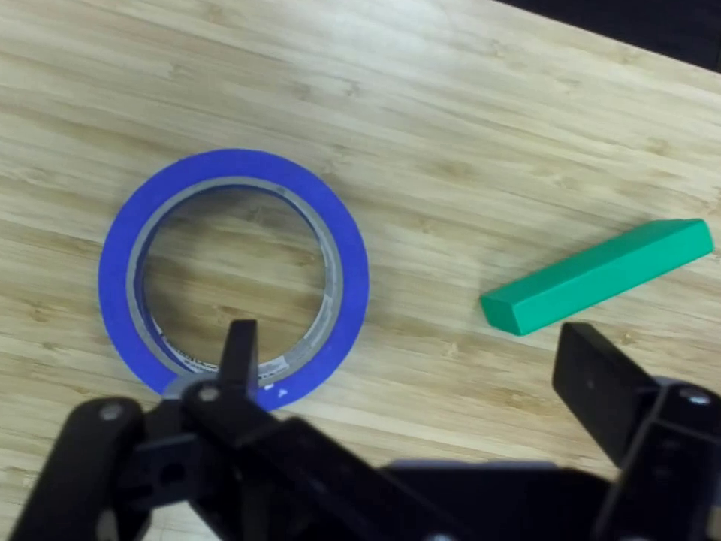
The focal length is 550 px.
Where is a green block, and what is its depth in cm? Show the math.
Location: (598, 276)
Edges: (488, 322), (707, 226)
Size in the image = √((707 - 488)² + (322 - 226)²) = 239 px
True size ≈ 9.5 cm
Distance from the camera = focal length · true size / size in the image = 550 · 9.5 / 239 = 21.9 cm
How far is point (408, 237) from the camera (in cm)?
23.9
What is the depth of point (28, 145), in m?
0.213
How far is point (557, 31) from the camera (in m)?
0.239
